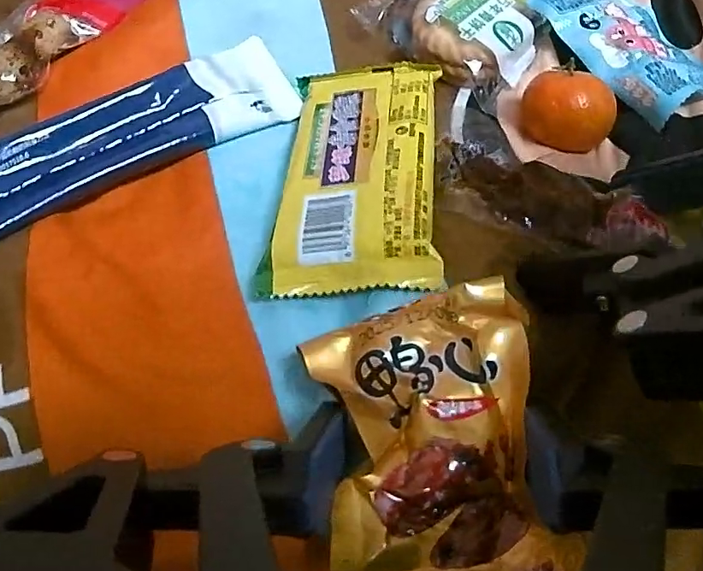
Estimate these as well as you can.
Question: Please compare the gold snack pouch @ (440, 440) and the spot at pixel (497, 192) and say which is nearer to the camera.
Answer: The gold snack pouch @ (440, 440).

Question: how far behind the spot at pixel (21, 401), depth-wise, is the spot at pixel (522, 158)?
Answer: ~6.6 centimetres.

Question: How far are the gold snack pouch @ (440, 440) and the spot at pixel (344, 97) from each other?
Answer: ~14.7 centimetres.

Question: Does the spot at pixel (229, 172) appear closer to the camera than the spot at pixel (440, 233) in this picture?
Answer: No.

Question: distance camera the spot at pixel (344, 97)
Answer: ~23.8 centimetres.

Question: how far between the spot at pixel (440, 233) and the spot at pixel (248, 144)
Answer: ~9.0 centimetres.

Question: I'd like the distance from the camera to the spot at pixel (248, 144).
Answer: ~24.0 centimetres.

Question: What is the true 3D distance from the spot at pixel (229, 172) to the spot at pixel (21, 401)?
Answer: ~11.5 centimetres.

